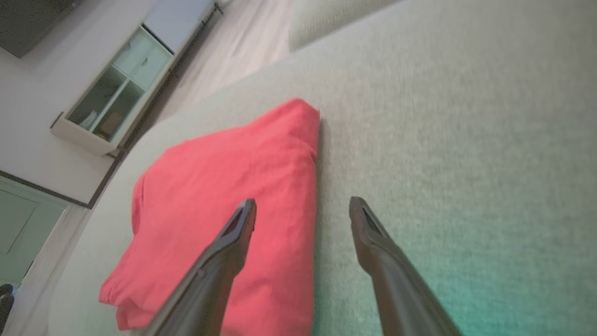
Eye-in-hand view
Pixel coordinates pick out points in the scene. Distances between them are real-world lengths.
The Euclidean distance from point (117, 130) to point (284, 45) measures 149.4 cm.
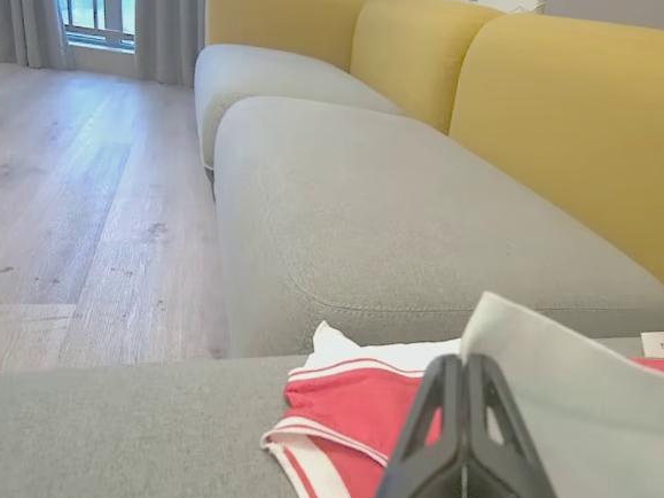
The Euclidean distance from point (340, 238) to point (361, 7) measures 221.0 cm.
